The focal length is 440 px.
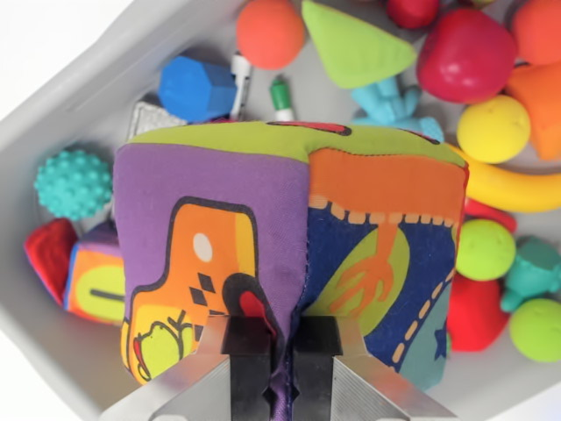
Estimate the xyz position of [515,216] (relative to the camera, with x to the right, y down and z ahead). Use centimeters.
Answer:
(24.1, 0.5, 47.0)

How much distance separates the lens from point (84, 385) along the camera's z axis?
1.370 feet

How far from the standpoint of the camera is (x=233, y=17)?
1.354 feet

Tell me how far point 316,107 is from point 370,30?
111mm

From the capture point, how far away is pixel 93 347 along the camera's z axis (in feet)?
1.448

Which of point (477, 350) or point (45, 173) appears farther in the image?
point (477, 350)

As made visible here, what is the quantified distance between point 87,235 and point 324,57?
274 millimetres

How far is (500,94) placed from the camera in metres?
0.420

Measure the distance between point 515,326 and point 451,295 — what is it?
0.227 ft

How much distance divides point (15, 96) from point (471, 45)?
1.424 feet

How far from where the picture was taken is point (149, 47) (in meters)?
0.352

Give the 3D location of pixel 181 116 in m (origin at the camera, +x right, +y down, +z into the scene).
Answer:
(-0.093, -0.084, 0.393)

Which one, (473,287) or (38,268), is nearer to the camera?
(38,268)

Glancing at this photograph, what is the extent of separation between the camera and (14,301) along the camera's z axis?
0.414m

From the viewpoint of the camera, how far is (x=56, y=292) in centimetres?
43.1

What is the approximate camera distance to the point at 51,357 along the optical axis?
413 millimetres

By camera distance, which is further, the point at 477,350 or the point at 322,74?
the point at 477,350

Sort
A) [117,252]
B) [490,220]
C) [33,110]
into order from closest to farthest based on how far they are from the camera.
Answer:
1. [33,110]
2. [117,252]
3. [490,220]

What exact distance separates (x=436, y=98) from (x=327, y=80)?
0.108 metres

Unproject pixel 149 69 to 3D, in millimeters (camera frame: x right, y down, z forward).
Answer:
(-121, -126, 397)

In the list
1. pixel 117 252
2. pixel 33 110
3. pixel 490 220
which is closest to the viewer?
pixel 33 110

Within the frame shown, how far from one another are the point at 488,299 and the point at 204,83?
1.157 ft

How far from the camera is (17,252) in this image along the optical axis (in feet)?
1.429
